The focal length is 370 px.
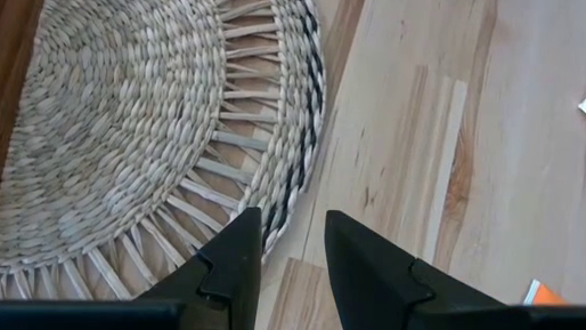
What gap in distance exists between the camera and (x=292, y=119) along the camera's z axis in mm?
234

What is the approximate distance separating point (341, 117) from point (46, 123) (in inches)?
7.08

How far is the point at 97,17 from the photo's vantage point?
0.224 meters

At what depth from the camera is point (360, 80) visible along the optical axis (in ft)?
0.826

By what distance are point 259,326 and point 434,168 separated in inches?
5.85

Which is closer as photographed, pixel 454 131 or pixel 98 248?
pixel 98 248

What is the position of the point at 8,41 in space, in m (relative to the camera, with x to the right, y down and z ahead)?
(-0.154, -0.067, 0.187)

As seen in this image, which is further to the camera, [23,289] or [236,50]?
[236,50]

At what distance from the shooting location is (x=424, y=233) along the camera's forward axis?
238 mm

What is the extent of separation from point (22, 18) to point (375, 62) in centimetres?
21.9

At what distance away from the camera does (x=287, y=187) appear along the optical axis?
0.223 meters

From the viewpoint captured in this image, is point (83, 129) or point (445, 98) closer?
point (83, 129)

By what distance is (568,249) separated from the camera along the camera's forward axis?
0.254m

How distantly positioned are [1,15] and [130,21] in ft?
0.225

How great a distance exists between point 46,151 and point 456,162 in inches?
10.05

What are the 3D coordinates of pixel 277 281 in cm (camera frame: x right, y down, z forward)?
(-0.9, 6.8, 21.5)

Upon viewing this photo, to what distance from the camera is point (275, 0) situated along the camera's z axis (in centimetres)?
24.9

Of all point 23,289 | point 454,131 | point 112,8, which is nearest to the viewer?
point 23,289

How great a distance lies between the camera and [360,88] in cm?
25.1

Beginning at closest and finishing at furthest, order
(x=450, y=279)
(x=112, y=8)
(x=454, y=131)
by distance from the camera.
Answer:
(x=450, y=279) → (x=112, y=8) → (x=454, y=131)

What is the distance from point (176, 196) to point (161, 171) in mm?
17

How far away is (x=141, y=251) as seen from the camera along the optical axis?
0.201 metres

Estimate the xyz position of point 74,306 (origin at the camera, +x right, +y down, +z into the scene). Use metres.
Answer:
(-0.020, 0.013, 0.033)
